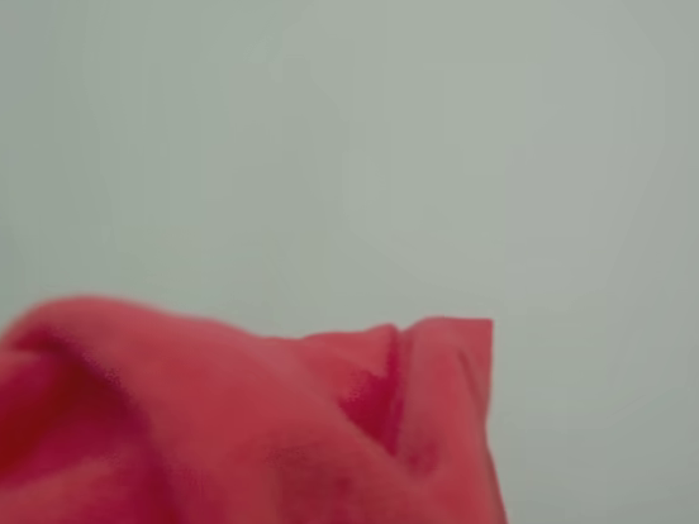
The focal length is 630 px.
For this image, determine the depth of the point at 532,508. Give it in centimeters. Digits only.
59.4
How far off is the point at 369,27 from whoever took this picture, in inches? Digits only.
22.7
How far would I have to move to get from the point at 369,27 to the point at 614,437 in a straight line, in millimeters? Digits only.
438
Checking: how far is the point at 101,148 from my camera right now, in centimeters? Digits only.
71.1
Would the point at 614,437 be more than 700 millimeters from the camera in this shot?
No.
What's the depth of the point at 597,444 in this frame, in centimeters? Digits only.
56.1
